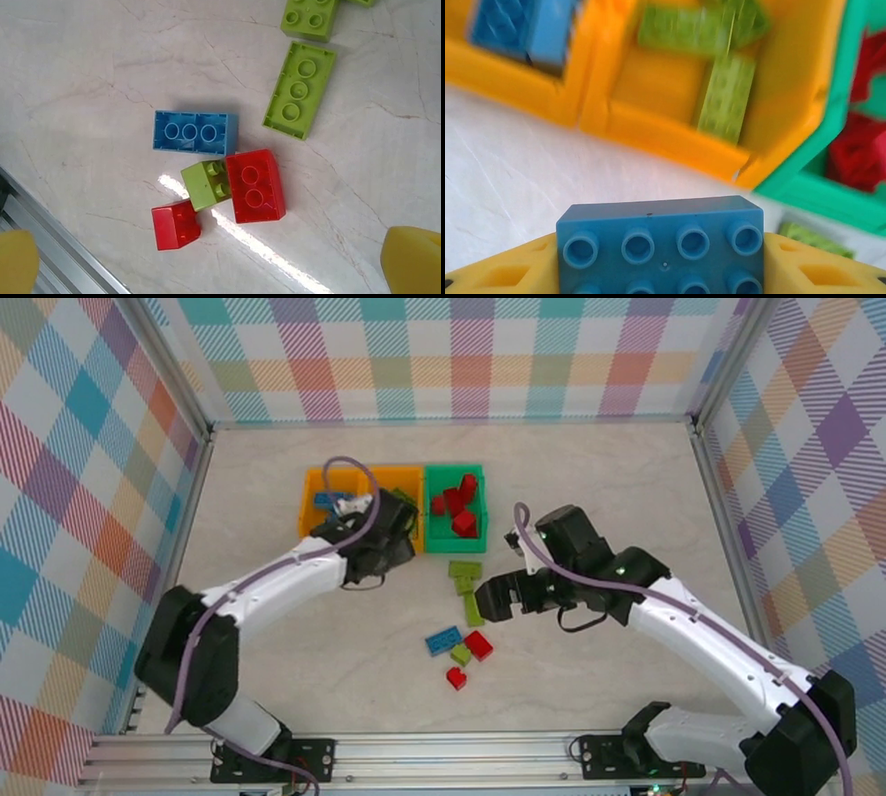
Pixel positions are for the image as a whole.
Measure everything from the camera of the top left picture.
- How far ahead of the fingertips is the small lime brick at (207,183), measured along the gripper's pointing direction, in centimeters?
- About 13.2cm
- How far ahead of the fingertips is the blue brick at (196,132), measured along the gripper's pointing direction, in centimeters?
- About 17.2cm
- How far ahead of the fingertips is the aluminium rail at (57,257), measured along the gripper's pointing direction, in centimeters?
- About 18.2cm
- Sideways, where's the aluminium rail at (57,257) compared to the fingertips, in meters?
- Left: 0.149m
